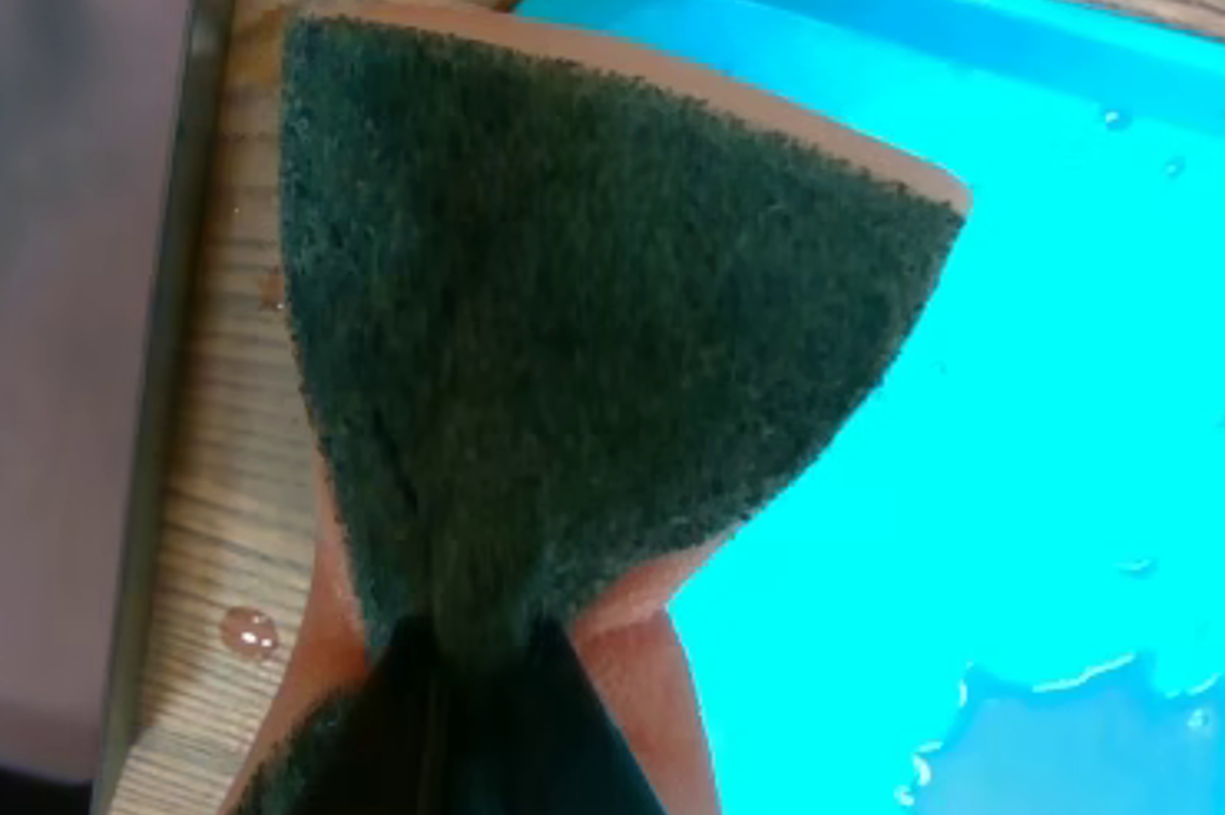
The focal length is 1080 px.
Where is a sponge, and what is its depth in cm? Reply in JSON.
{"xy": [614, 260], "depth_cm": 9.0}
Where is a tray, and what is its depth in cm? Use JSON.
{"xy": [1107, 634], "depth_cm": 24.2}
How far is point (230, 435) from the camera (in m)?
0.26
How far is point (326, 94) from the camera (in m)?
0.09
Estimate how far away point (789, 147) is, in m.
0.09
